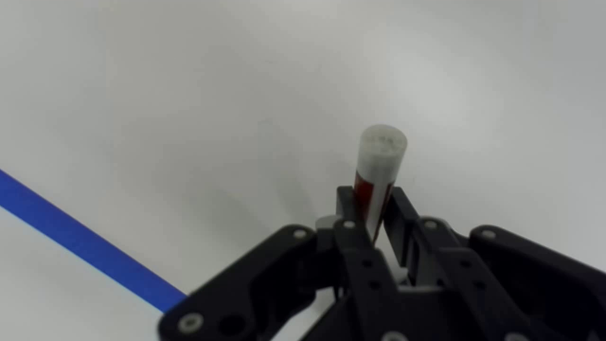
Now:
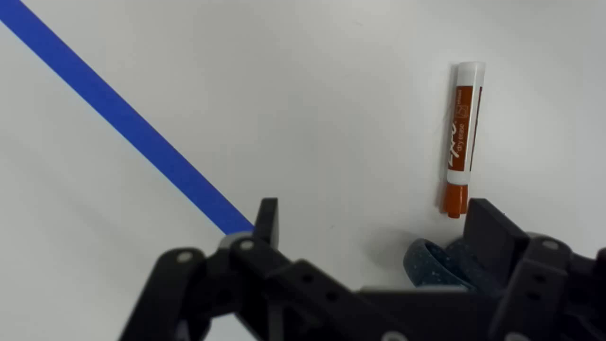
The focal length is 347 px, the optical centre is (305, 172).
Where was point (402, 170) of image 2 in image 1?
hidden
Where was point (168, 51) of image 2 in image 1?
[50, 108]
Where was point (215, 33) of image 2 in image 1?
[104, 83]
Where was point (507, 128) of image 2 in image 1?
[444, 161]
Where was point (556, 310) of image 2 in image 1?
on the gripper
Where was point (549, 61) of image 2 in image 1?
[482, 87]
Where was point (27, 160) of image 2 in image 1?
out of view
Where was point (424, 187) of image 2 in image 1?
hidden
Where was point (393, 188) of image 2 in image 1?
hidden
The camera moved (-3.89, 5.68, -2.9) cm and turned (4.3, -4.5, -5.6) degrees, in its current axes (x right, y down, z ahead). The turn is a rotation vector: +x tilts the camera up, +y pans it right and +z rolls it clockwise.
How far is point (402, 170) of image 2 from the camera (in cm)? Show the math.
Same point in image 1: hidden, so can't triangulate
Estimated depth ≈ 28.6 cm
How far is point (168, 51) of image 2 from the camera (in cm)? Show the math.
Same point in image 1: (50, 108)
Lens distortion: small
Without the rotation = (50, 108) rotated by (-4.3, 4.5, 5.6) degrees = (98, 115)
Parallax in x = 98 - 168 = -70 px
Pixels from centre = 98 - 305 = -207 px
Depth = (focal length · move right - pixels from centre · move ahead) / parallax = (347 · (-3.89) - (-207) · (-2.9)) / (-70) = (-1349.83 - 600.3) / (-70) = -1950.13 / (-70) = 27.9 cm
